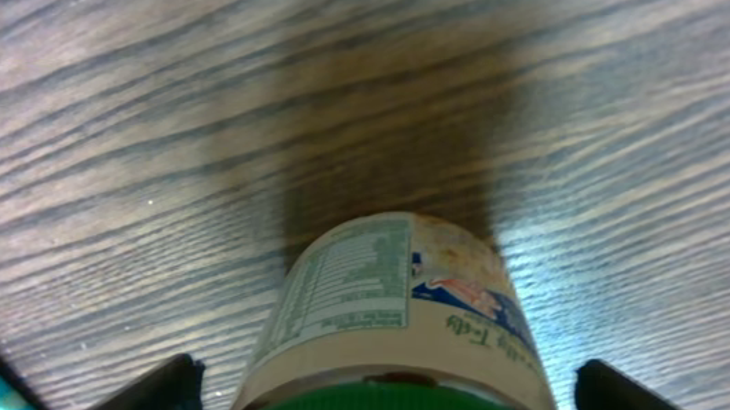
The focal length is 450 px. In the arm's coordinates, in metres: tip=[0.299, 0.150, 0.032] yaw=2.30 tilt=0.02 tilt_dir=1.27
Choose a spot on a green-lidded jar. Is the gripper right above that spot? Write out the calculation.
Green-lidded jar: at (394, 379)
Spot straight below the gripper: (399, 277)
Gap right in the picture ≈ -0.001 m
Gap up in the picture ≈ 0.022 m (measured parallel to the ground, though from here the point appears below the landing spot)
Picture right, in the arm's axes = (cos(yaw), sin(yaw)) = (cos(2.30), sin(2.30)) = (-0.666, 0.746)
Picture up, in the arm's axes = (-sin(yaw), cos(yaw)) = (-0.746, -0.666)
Move = gap right · picture right + gap up · picture up = -0.001 · (-0.666, 0.746) + 0.022 · (-0.746, -0.666) = (-0.016, -0.015) m
Target = tip + move = (0.299, 0.150) + (-0.016, -0.015) = (0.283, 0.135) m
Length of the move = √((-0.016)² + (-0.015)²) = 0.022 m
Lined up (within 0.02 m)? 0.022 ≥ 0.02, so no
